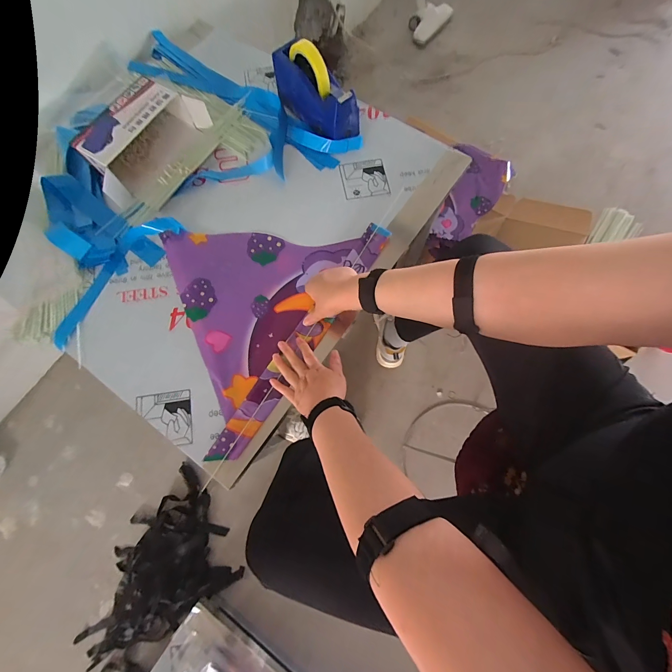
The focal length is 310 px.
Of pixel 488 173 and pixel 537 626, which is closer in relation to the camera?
pixel 537 626

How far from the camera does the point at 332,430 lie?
0.374 meters

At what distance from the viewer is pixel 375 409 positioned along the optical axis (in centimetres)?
95.0

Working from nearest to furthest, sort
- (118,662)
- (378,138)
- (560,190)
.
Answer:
1. (378,138)
2. (118,662)
3. (560,190)

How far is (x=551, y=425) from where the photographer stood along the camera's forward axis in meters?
0.497

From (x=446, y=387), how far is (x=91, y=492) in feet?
3.589

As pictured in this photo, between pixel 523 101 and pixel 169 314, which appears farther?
pixel 523 101

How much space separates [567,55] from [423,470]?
1662 mm

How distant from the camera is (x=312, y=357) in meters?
0.515

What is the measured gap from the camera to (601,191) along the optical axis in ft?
3.679

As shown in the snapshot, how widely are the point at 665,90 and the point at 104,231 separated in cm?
193.1

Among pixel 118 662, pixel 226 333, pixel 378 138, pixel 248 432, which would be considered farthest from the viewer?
pixel 118 662

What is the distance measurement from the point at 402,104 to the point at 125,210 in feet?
4.144

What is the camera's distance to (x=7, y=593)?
0.826 meters

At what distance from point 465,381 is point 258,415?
692mm

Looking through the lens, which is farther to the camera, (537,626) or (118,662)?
(118,662)

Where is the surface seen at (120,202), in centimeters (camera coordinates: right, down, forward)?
(-42.8, -26.4, 61.5)

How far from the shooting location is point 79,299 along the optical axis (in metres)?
0.580

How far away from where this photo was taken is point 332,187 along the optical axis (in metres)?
0.637

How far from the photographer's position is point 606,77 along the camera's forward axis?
3.951 feet

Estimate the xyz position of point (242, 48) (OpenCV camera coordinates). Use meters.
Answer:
(-0.223, -0.690, 0.744)

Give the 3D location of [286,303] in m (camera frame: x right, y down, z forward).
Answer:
(-0.091, -0.061, 0.570)

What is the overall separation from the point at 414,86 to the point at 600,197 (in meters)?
0.859
